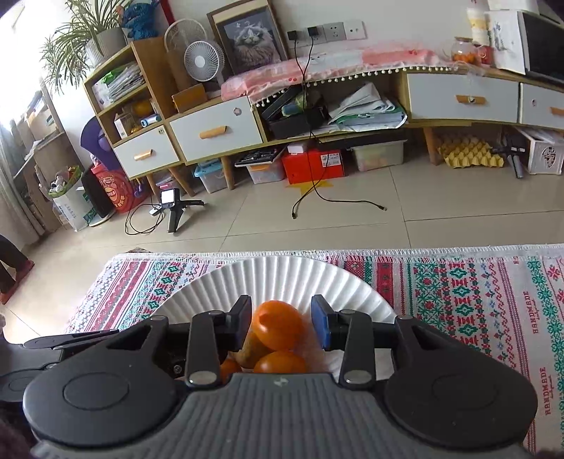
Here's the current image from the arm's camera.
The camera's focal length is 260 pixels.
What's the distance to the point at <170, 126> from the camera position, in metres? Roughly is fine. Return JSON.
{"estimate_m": 0.94}
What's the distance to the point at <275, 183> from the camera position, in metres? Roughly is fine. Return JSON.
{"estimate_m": 1.08}
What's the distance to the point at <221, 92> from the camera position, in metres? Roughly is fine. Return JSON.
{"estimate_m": 0.85}
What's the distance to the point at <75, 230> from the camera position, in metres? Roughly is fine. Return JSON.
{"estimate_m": 1.51}
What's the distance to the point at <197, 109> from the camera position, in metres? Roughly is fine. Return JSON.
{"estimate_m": 0.88}
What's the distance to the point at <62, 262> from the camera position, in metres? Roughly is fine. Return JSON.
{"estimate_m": 1.25}
